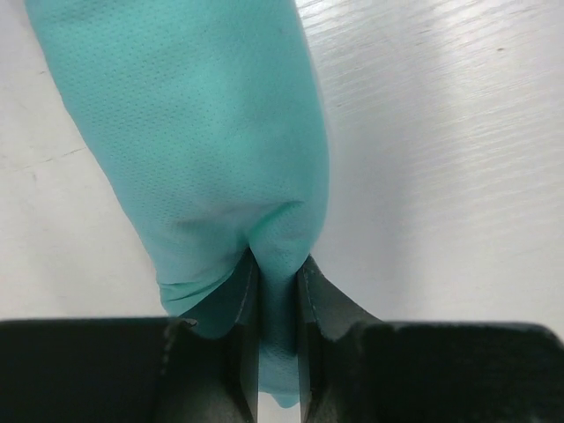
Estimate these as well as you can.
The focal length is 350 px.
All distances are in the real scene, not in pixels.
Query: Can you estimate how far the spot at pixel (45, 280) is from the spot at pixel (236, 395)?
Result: ~176 mm.
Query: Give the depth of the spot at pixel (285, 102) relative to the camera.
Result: ~113 mm.
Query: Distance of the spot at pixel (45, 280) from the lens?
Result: ~187 mm.
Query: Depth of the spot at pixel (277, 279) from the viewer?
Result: ~117 mm.
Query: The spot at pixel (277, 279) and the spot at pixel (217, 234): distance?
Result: ~27 mm.
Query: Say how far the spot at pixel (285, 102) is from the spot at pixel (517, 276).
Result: ~121 mm.
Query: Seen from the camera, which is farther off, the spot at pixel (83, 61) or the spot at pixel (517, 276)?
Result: The spot at pixel (517, 276).
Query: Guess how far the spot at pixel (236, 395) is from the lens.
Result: ~62 mm.
